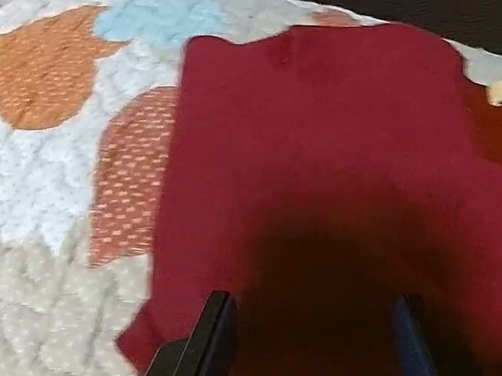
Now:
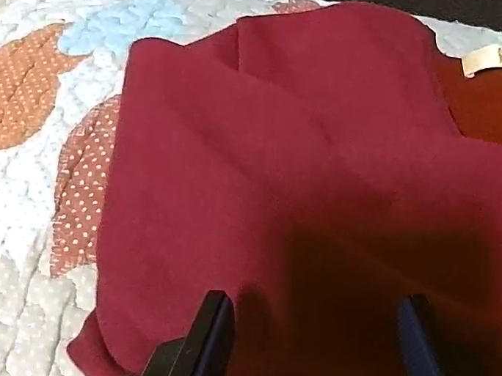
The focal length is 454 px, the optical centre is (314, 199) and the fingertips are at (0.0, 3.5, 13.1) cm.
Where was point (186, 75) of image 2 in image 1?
[241, 76]
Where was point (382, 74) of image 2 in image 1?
[422, 97]
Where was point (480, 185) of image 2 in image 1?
[500, 207]
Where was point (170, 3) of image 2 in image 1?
out of view
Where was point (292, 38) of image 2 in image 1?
[341, 52]
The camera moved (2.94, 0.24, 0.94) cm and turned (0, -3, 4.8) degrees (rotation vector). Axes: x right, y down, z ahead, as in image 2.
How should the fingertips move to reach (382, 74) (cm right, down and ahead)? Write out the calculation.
Match in image 1: (422, 97)
Lens distortion: small
Without the rotation = (422, 97) rotated by (0, 3, -4.8) degrees = (438, 86)
Shift in x = 438 - 382 = 56 px
Pixels from centre = 438 - 314 = 124 px
Depth = (focal length * move right - pixels from centre * move ahead) / shift = (454 * 2.94 - 124 * 0.94) / 56 = (1334.76 - 116.56) / 56 = 1218.2 / 56 = 21.8 cm
Right of the camera ≈ 3.3 cm
Down from the camera ≈ -6.3 cm
Offset = (right, down, depth) - fingertips = (3.3, -6.3, 21.8) - (0.0, 3.5, 13.1) = (3.3, -9.8, 8.7) cm
Would the fingertips close on that exact spot? no
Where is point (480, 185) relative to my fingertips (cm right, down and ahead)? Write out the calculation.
Match in image 1: (500, 207)
Lens distortion: too large to triangulate
Depth by eye ≈ 16.4 cm
Right of the camera ≈ 6.3 cm
Down from the camera ≈ -0.6 cm
Offset = (right, down, depth) - fingertips = (6.3, -0.6, 16.4) - (0.0, 3.5, 13.1) = (6.3, -4.1, 3.3) cm
Would the fingertips close on that exact spot? no
